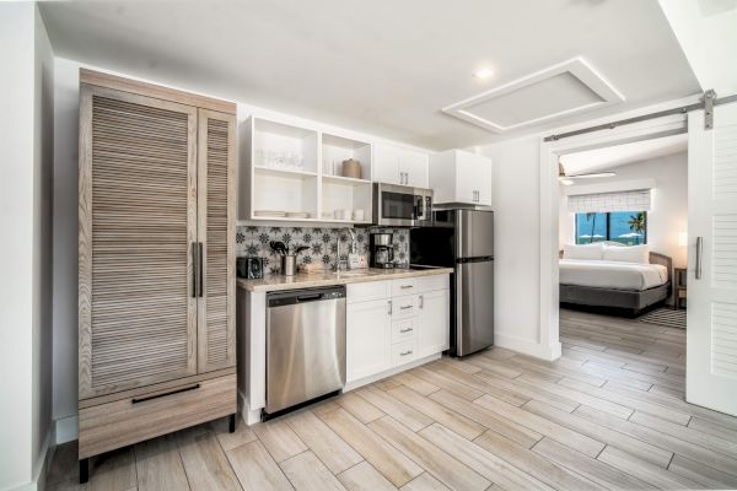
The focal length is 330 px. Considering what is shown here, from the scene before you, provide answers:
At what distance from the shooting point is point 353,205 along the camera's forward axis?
3.42 m

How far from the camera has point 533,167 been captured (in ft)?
11.9

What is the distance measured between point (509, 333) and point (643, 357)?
1.33 meters

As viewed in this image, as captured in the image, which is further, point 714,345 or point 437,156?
point 437,156

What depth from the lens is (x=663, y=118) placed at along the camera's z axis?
107 inches

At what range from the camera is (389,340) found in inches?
116

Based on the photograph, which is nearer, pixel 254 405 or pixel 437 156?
pixel 254 405

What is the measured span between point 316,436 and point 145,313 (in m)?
1.27

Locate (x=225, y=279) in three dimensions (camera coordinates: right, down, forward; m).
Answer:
(-0.92, 0.22, 2.13)

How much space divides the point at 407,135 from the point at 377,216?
1185 millimetres

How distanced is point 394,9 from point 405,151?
6.30ft

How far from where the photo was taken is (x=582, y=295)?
221 inches

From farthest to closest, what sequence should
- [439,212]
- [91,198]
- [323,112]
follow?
[439,212], [323,112], [91,198]

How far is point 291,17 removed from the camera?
174 centimetres

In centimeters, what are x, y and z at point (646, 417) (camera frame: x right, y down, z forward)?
(196, 122, 234)

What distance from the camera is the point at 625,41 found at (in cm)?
191

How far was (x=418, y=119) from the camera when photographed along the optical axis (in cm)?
323

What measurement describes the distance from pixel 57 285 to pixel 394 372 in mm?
2587

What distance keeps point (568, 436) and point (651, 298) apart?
4.73 m

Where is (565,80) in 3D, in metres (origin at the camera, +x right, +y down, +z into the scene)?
(1.43, -1.20, 2.41)

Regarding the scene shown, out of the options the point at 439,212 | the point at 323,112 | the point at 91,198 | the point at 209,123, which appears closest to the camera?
the point at 91,198

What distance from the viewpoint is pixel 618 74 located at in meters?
2.31

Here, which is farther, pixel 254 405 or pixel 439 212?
pixel 439 212
